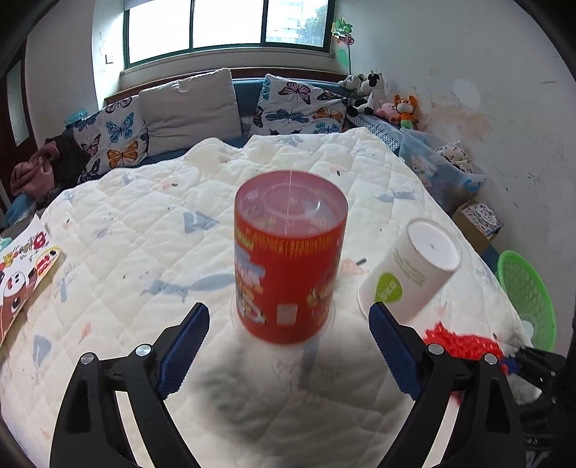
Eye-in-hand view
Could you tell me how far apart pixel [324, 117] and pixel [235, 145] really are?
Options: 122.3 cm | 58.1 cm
58.1 cm
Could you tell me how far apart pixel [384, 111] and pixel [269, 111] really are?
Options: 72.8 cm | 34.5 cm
72.8 cm
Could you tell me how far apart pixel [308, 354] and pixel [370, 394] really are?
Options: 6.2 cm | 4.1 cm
6.2 cm
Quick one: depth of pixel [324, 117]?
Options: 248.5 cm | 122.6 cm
122.6 cm
